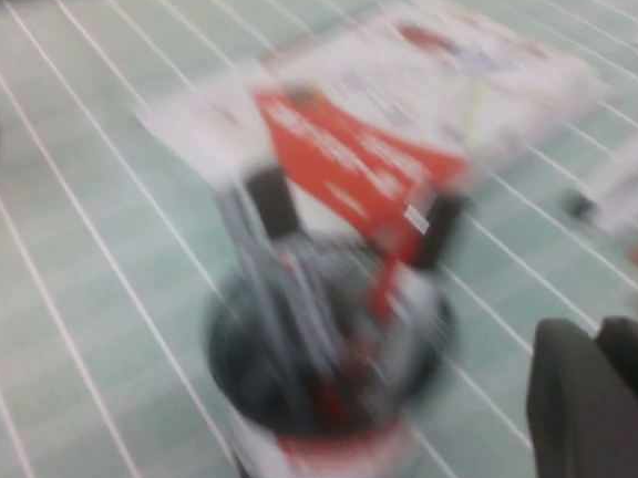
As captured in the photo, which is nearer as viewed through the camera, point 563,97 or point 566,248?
point 566,248

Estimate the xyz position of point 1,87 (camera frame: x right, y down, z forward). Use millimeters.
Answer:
(-235, -112, 503)

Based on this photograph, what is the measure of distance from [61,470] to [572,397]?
0.281 metres

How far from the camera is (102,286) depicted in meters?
0.378

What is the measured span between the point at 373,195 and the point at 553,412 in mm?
319

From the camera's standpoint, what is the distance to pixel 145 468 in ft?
1.013

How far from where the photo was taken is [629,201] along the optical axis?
425 mm

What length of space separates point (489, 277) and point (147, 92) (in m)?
0.283

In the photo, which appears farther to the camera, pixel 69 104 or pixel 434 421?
pixel 69 104

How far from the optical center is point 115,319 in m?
0.363

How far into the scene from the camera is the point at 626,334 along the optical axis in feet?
0.342

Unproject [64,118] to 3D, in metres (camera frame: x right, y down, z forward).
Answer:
(-0.179, -0.085, 0.478)

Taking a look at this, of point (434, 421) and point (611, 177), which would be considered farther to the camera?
point (611, 177)

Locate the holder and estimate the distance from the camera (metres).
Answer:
(321, 414), 0.239 metres

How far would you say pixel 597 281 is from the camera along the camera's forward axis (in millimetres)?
384

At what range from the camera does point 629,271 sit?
38.8 cm

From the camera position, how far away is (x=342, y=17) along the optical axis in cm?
56.5

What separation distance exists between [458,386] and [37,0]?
49.3 centimetres
